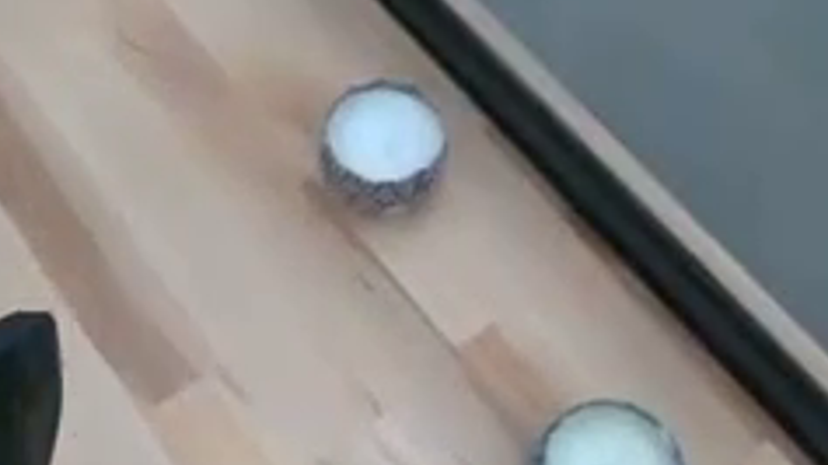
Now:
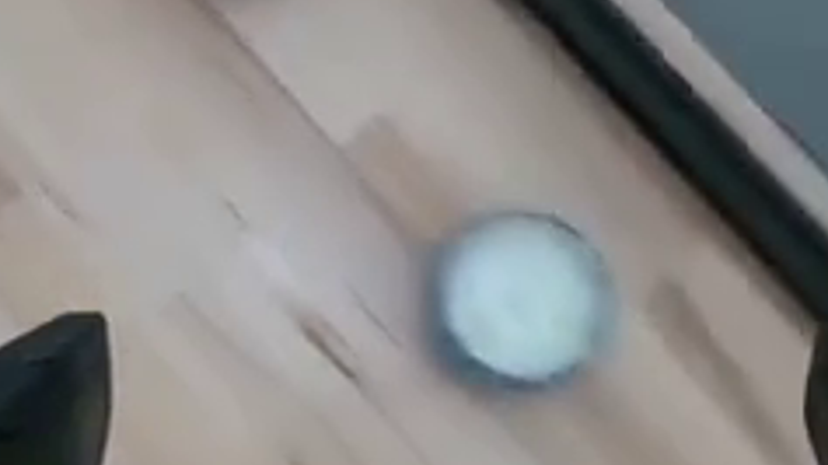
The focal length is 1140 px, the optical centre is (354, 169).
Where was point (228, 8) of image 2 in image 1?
[371, 238]
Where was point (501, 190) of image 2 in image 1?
[591, 387]
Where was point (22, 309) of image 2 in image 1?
[195, 463]
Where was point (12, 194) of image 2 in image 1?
[193, 376]
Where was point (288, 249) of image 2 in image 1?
[413, 430]
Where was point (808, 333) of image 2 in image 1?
out of view
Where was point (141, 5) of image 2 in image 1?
[300, 231]
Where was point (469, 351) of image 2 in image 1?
out of view
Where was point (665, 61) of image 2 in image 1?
[724, 290]
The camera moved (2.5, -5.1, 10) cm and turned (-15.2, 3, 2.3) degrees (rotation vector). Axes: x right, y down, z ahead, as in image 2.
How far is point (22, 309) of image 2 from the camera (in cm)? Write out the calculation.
In image 1: (195, 463)
Lens distortion: small
Without the rotation = (195, 463) rotated by (15.2, -3, -2.3) degrees = (145, 163)
Disparity in y = 163 - 309 = -146 px
Pixels from centre = 163 - 169 = -6 px
Depth = (focal length * move down - pixels from centre * move ahead) / disparity = (1140 * (-5.1) - (-6) * 10) / (-146) = (-5814 - (-60)) / (-146) = -5754 / (-146) = 39.4 cm
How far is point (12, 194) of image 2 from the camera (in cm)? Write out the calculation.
In image 1: (193, 376)
Lens distortion: small
Without the rotation = (193, 376) rotated by (15.2, -3, -2.3) degrees = (136, 79)
Disparity in x = 136 - 12 = 124 px
Pixels from centre = 136 - 354 = -218 px
Depth = (focal length * move right - pixels from centre * move ahead) / disparity = (1140 * 2.5 - (-218) * 10) / 124 = (2850 - (-2180)) / 124 = 5030 / 124 = 40.6 cm
